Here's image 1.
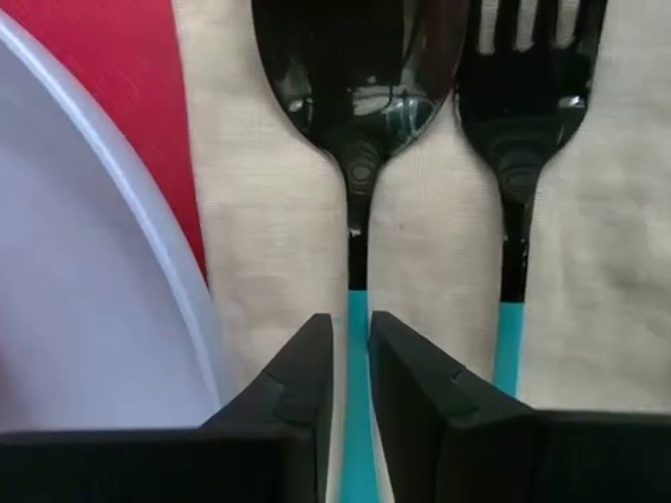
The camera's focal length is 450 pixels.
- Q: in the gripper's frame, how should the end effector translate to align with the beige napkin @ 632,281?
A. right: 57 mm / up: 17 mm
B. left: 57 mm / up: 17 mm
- A
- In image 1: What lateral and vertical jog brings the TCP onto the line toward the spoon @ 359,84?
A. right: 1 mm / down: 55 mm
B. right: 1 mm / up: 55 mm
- B
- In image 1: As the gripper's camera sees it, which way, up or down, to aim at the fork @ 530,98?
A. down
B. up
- B
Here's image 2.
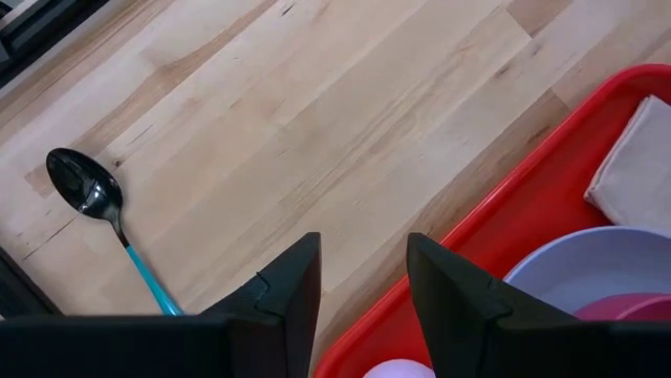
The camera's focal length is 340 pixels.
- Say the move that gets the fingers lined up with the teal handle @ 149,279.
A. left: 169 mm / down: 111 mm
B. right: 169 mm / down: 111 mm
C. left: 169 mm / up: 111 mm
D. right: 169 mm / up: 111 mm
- A
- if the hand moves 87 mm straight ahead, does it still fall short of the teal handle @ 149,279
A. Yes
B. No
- A
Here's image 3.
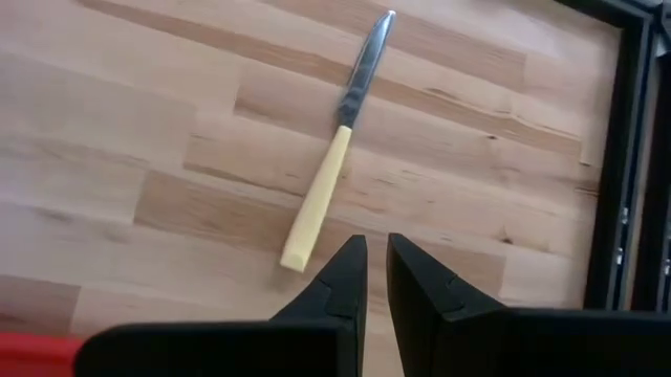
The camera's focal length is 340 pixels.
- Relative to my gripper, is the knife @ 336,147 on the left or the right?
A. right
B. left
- B
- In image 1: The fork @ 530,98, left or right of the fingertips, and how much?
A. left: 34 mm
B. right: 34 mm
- B
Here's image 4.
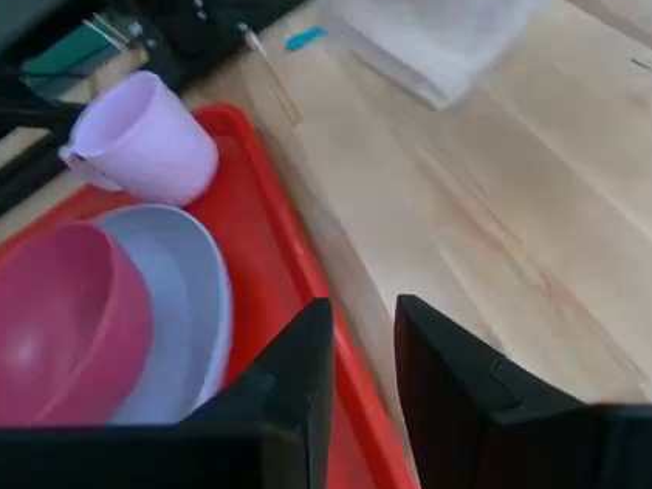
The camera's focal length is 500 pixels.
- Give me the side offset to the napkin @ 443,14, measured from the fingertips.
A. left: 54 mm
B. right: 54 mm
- B
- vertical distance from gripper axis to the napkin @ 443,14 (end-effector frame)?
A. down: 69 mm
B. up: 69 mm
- B
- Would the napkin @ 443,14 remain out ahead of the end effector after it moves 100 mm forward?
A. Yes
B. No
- A
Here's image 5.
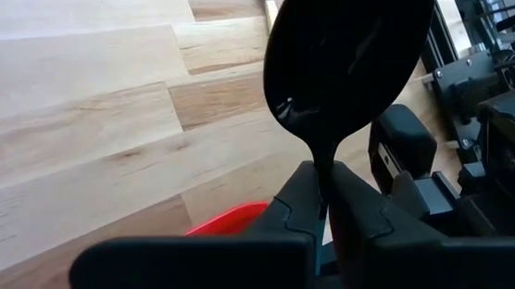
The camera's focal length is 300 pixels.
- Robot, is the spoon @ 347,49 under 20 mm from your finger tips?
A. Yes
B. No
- B
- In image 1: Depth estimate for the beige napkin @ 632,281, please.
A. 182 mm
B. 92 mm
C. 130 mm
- B
